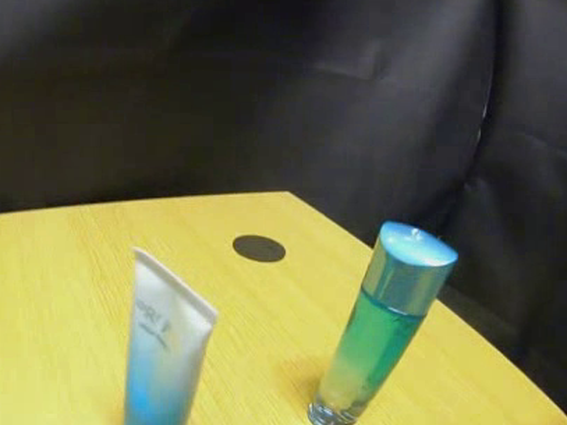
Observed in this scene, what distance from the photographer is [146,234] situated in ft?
1.292

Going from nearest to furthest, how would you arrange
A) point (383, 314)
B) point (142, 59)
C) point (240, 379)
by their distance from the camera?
point (383, 314), point (240, 379), point (142, 59)

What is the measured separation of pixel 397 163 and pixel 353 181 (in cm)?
9.5

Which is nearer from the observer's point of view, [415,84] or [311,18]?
[311,18]

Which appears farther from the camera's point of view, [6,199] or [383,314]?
[6,199]

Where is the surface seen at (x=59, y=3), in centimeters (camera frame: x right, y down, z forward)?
(-18.3, -23.6, 33.6)

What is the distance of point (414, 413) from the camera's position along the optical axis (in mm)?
279

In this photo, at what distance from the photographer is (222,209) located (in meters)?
0.485

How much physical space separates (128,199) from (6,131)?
164 mm

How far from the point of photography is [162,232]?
15.97 inches

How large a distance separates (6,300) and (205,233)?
205 mm

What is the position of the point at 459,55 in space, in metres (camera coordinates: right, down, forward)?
(0.322, -0.315, 0.682)

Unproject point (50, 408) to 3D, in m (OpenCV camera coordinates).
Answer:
(-0.125, 0.123, 0.196)

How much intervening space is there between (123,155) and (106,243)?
125mm

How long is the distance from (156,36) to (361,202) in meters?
0.396

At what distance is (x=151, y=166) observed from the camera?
1.524 feet

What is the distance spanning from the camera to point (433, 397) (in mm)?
299

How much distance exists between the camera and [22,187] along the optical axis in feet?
1.268

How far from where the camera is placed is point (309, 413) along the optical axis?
24.7 centimetres

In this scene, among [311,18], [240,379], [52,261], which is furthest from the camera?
[311,18]

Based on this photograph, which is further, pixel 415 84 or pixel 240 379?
pixel 415 84

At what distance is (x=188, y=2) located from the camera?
0.409 meters

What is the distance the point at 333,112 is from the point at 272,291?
316mm
